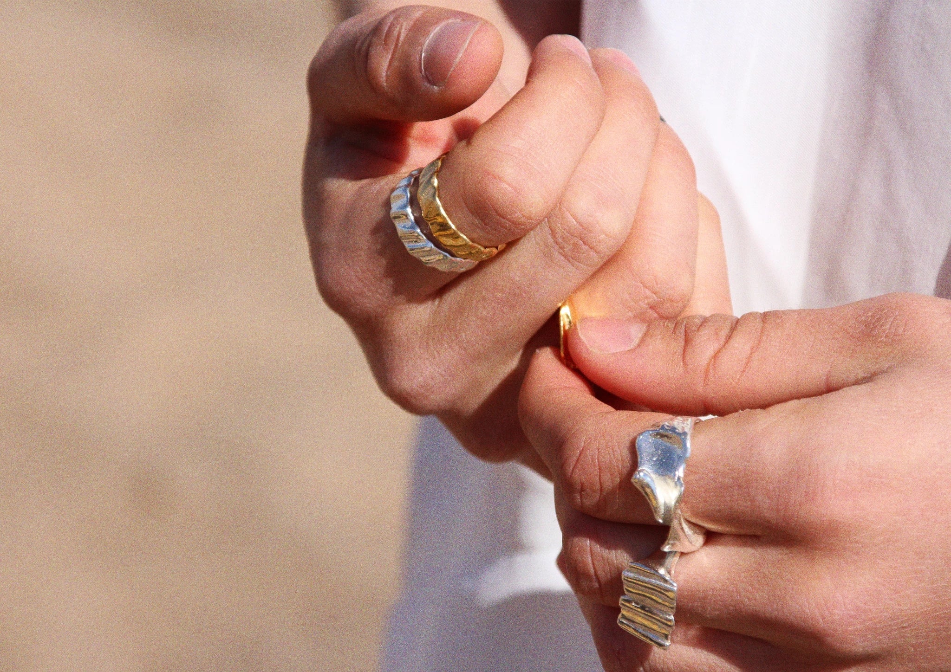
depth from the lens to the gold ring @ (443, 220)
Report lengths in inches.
The camera is 9.9 in from the gold ring @ (443, 220).
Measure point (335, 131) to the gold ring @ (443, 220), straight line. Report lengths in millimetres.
That's roughly 54 mm.
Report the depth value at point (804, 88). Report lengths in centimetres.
About 29.8 cm from the camera.
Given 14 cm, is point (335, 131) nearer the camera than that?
No.
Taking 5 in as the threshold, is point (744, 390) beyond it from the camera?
Yes.
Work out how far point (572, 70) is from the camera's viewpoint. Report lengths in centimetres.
Maybe 26.2 cm.
